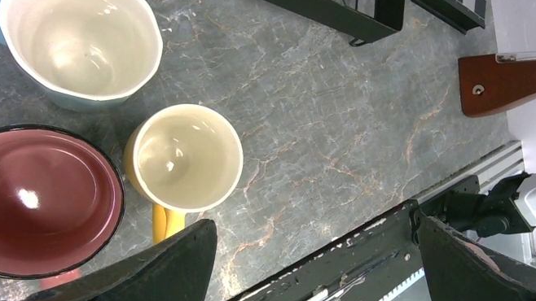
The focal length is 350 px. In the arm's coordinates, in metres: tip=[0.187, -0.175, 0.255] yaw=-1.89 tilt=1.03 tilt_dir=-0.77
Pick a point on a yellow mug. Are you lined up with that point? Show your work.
Yellow mug: at (184, 151)
Going straight down, the gripper lands at: (198, 203)
Gap right in the picture ~ 0.010 m (measured in the arm's xy plane; from this camera angle, the point appears left of the landing spot)
Gap up in the picture ~ 0.046 m
Picture right, in the arm's axes = (cos(yaw), sin(yaw)) = (cos(-1.89), sin(-1.89)) = (-0.314, -0.949)
Picture up, in the arm's axes = (-sin(yaw), cos(yaw)) = (0.949, -0.314)
Move = gap right * picture right + gap up * picture up = 0.010 * (-0.314, -0.949) + 0.046 * (0.949, -0.314) = (0.041, -0.024) m
Target = tip + move = (0.187, -0.175) + (0.041, -0.024) = (0.228, -0.199) m
Distance to move = sqrt(0.041**2 + (-0.024)**2) = 0.048 m
Lined up (within 0.02 m)? 0.048 >= 0.02, so no
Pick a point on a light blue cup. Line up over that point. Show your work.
Light blue cup: at (76, 29)
Going straight down, the gripper lands at: (198, 203)
Gap right in the picture ~ -0.079 m
Gap up in the picture ~ 0.140 m
Picture right, in the arm's axes = (cos(yaw), sin(yaw)) = (cos(-1.89), sin(-1.89)) = (-0.314, -0.949)
Picture up, in the arm's axes = (-sin(yaw), cos(yaw)) = (0.949, -0.314)
Move = gap right * picture right + gap up * picture up = -0.079 * (-0.314, -0.949) + 0.140 * (0.949, -0.314) = (0.158, 0.031) m
Target = tip + move = (0.187, -0.175) + (0.158, 0.031) = (0.345, -0.144) m
Distance to move = sqrt(0.158**2 + 0.031**2) = 0.161 m
Lined up before the move (within 0.02 m)? 0.161 >= 0.02, so no
